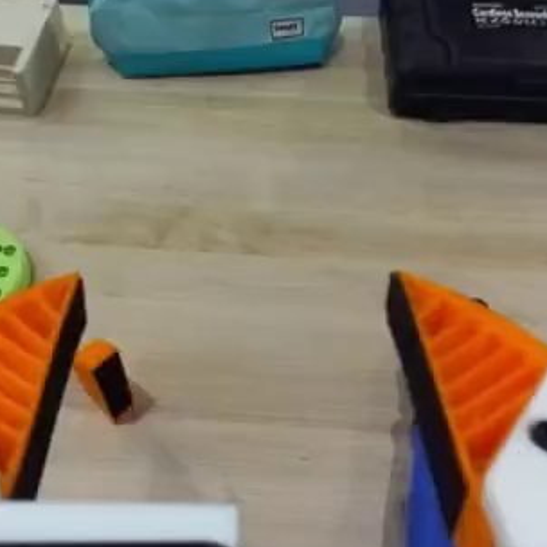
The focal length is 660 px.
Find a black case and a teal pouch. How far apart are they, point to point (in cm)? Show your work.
Black case: at (519, 36), depth ≈ 57.1 cm
Teal pouch: at (215, 11), depth ≈ 60.3 cm
Difference in the image plane ≈ 26.7 cm
Depth difference = 60.3 - 57.1 = 3.2 cm
Distance = sqrt(difference in the image plane^2 + depth difference^2) = sqrt(26.7^2 + 3.2^2) = 26.9 cm
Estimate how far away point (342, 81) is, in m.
0.633
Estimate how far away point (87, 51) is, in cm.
66.7
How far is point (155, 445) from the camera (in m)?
0.434
